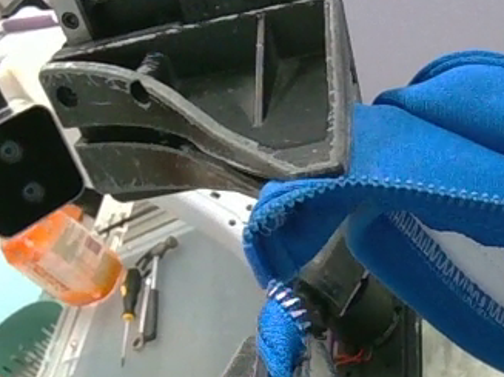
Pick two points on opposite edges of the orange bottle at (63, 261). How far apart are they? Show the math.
Real size ≈ 10.2 cm
Opposite edges: (35, 283), (96, 236)
Apparent size = √((96 − 35)² + (283 − 236)²) = 77 px
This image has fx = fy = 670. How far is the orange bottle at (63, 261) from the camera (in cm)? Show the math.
Distance from the camera = focal length × real size ÷ apparent size = 670 × 10.2 ÷ 77 = 88.8 cm
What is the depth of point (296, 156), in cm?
16.2
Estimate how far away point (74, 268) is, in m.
0.904
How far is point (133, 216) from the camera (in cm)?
107.1
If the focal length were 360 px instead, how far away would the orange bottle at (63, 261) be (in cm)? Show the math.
Distance from the camera = focal length × real size ÷ apparent size = 360 × 10.2 ÷ 77 = 47.7 cm
